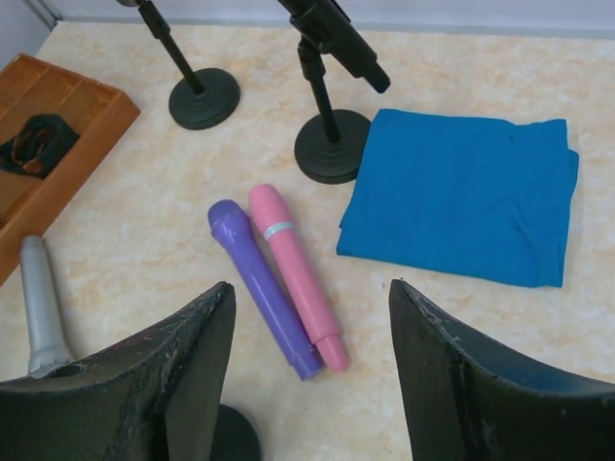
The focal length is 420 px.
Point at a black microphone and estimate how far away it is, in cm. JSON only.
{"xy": [334, 32], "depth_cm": 38.6}
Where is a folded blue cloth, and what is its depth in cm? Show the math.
Position in the image: (466, 194)
Edge pixels: (358, 176), (570, 206)
Size in pixels = sqrt((570 - 358)**2 + (206 - 176)**2) = 214 px
Actual size ~ 23.4 cm
Distance from the camera = focal length * actual size / size in pixels = 420 * 23.4 / 214 = 45.9 cm
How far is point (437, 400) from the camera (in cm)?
9.2
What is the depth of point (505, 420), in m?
0.06
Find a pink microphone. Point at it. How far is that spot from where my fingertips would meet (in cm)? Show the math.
Where the fingertips would meet: at (312, 288), depth ~ 14.9 cm
Pink microphone: at (295, 270), depth ~ 46.6 cm
Forward = object depth - fingertip depth = 46.6 - 14.9 = 31.7 cm
Right of the fingertips ~ -2.7 cm
Down from the fingertips ~ 2.4 cm
Distance = sqrt(forward**2 + right**2 + down**2) = sqrt(31.7**2 + (-2.7)**2 + 2.4**2) = 31.9 cm
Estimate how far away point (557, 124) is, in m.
0.49
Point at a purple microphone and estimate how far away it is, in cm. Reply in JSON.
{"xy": [261, 286], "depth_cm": 46.5}
